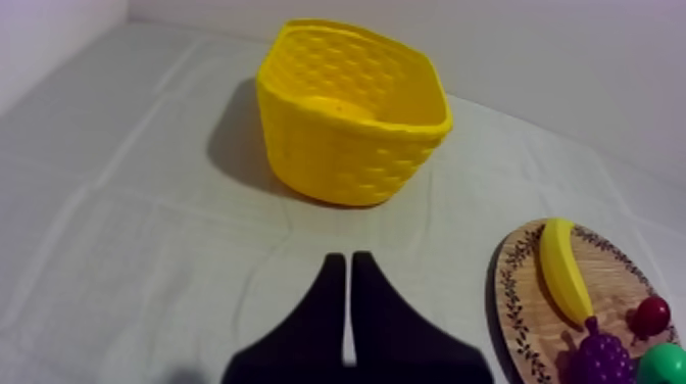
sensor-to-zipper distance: Can't see any zipper.
